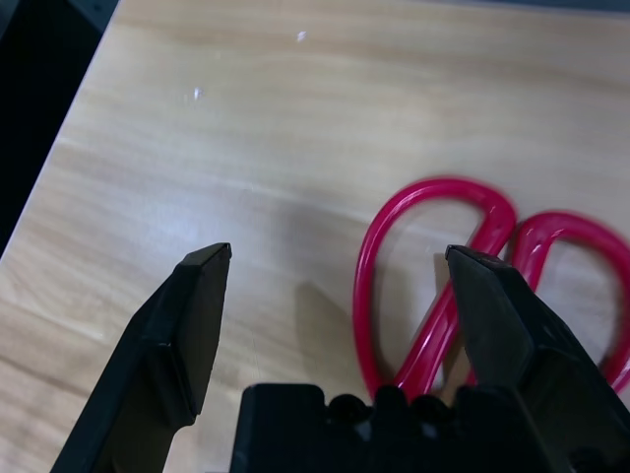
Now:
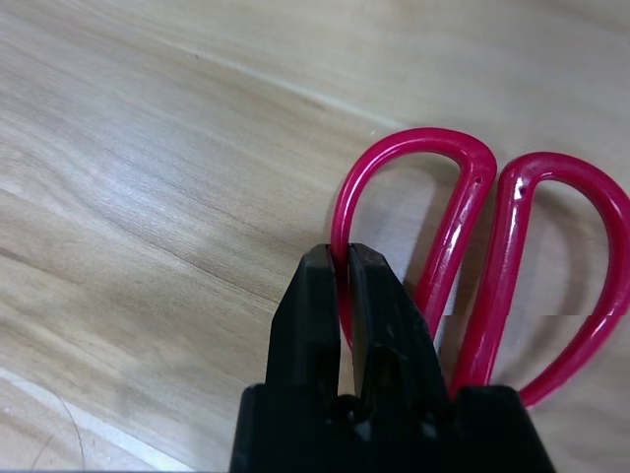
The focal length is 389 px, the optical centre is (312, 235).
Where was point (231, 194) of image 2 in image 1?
[294, 329]
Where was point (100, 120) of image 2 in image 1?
[165, 265]
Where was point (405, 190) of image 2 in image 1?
hidden
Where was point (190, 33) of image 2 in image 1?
[237, 168]
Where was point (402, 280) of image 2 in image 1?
hidden
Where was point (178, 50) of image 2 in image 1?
[228, 187]
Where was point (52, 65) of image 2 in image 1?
[120, 216]
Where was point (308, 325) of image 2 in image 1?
on the gripper
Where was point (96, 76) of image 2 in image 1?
[158, 222]
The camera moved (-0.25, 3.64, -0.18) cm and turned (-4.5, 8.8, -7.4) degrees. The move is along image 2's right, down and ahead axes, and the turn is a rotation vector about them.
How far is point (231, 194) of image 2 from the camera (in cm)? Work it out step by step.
In image 1: (294, 329)
Lens distortion: small
Without the rotation = (294, 329) rotated by (4.5, -8.8, 7.4) degrees = (224, 292)
Shift in y = 292 - 194 = 98 px
Pixels from centre = 292 - 235 = 57 px
Depth = (focal length × move down - pixels from centre × move ahead) / shift = (389 × 3.64 - 57 × (-0.18)) / 98 = (1415.96 - (-10.26)) / 98 = 1426.22 / 98 = 14.6 cm
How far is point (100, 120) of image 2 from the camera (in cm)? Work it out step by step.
In image 1: (165, 265)
Lens distortion: small
Without the rotation = (165, 265) rotated by (4.5, -8.8, 7.4) degrees = (91, 211)
Shift in y = 211 - 120 = 91 px
Pixels from centre = 211 - 235 = -24 px
Depth = (focal length × move down - pixels from centre × move ahead) / shift = (389 × 3.64 - (-24) × (-0.18)) / 91 = (1415.96 - 4.32) / 91 = 1411.64 / 91 = 15.5 cm
